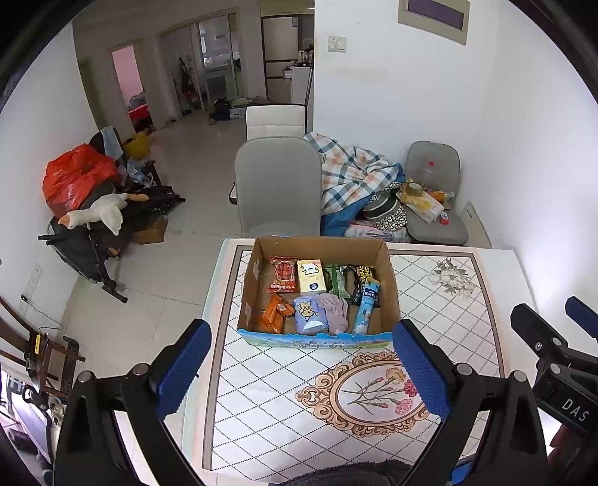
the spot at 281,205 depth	1.05 meters.
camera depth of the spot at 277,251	0.62 meters.
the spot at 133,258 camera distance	1.58 meters.
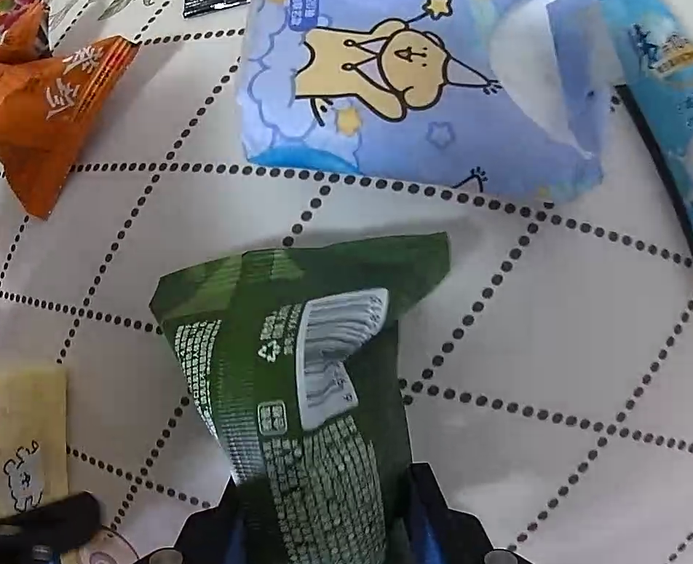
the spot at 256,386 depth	0.09 meters.
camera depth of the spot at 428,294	0.13 meters.
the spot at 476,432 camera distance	0.12 meters.
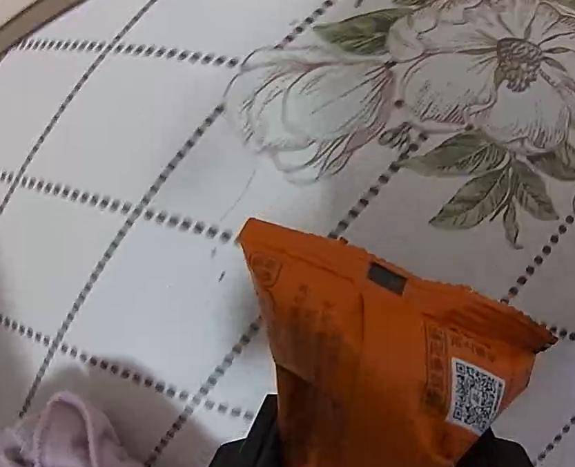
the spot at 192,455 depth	0.14 meters.
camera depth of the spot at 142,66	0.14 meters.
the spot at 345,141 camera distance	0.13 meters.
